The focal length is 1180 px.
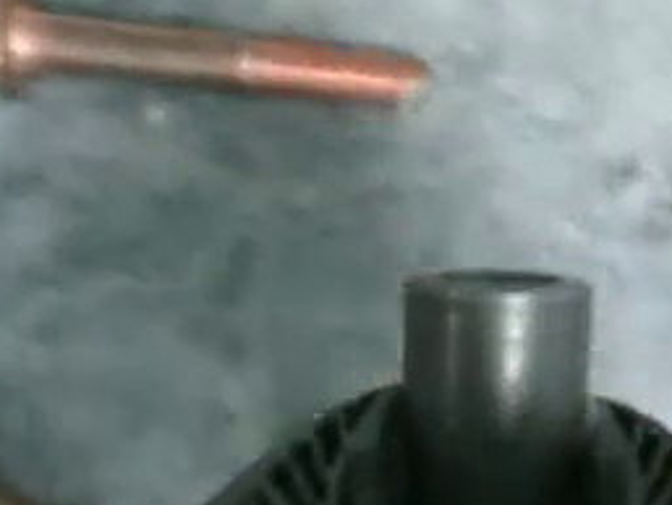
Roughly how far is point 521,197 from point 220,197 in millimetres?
48

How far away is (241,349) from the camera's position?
0.621 feet

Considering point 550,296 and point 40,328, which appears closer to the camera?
point 550,296

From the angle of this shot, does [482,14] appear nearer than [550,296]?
No

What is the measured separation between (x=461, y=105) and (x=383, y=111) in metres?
0.013

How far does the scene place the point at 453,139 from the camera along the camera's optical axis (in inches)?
7.69

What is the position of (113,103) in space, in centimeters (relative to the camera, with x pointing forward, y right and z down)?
(20.3, -3.6, -2.5)

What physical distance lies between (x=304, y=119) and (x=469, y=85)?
0.092ft

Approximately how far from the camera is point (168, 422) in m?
0.187

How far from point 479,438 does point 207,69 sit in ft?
0.329

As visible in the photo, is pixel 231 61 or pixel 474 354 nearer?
pixel 474 354

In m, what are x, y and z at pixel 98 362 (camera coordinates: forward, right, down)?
(0.191, -0.035, 0.017)

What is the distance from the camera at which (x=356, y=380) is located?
0.186 meters

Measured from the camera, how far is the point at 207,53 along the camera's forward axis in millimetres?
197

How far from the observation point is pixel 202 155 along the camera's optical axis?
19.9 cm

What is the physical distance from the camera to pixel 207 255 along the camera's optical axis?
0.194 metres

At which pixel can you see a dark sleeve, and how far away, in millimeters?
[498, 362], 116 millimeters

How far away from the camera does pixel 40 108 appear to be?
204 millimetres
